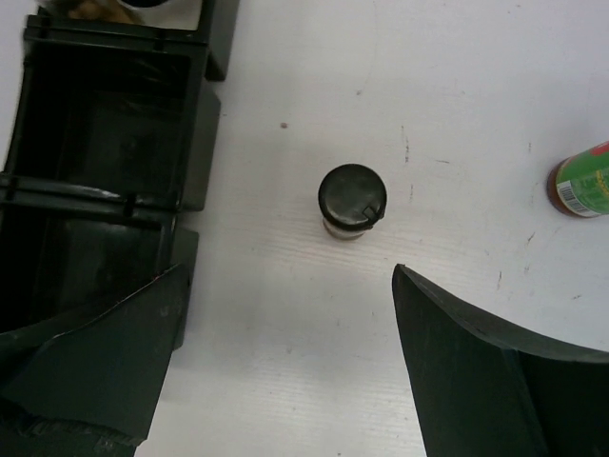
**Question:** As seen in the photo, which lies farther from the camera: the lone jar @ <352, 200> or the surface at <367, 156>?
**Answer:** surface at <367, 156>

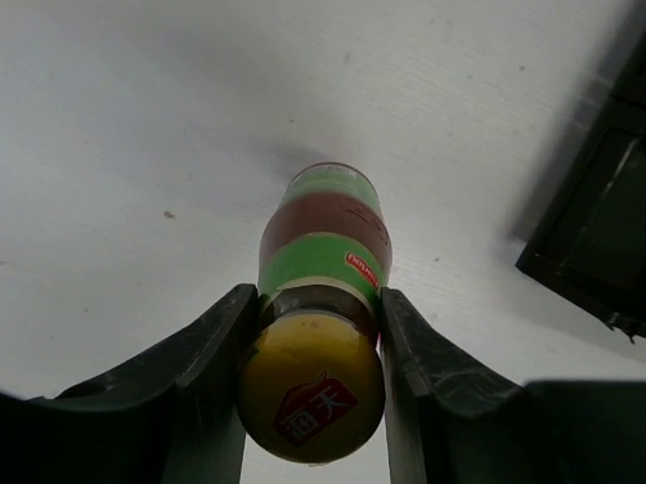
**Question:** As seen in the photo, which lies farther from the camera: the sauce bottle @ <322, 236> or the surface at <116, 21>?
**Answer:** surface at <116, 21>

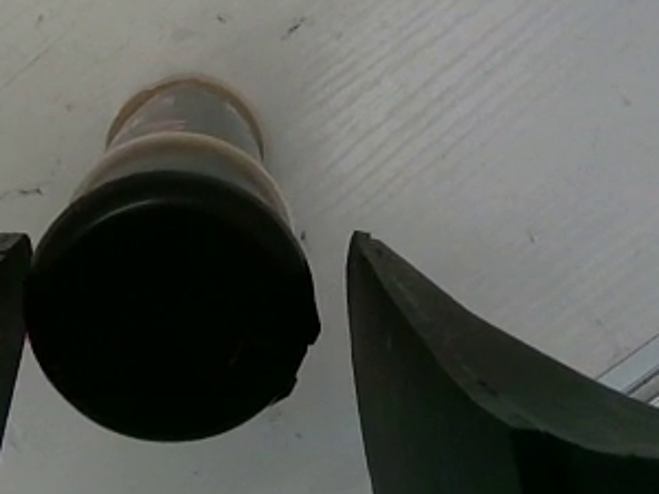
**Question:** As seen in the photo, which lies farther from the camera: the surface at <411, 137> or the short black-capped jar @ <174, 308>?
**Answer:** surface at <411, 137>

